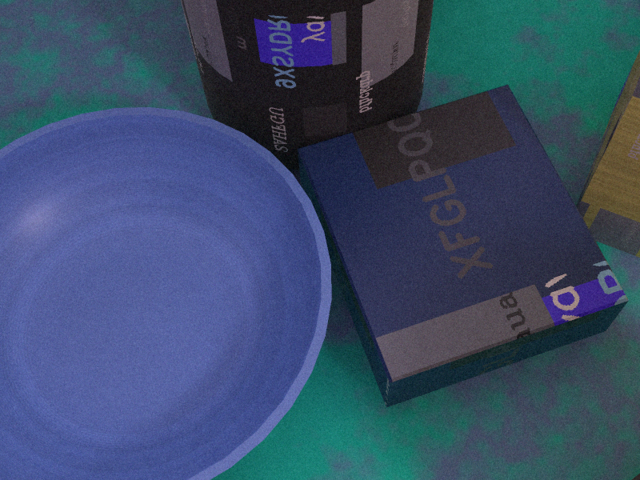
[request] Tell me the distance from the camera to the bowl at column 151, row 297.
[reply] 27.5 centimetres
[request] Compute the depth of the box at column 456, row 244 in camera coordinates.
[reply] 25.5 centimetres
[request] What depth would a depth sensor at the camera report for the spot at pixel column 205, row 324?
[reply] 27.0 centimetres
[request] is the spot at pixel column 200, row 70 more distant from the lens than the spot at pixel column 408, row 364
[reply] yes
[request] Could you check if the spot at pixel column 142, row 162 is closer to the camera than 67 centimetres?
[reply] yes
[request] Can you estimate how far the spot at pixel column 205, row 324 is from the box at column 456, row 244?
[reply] 8.4 centimetres
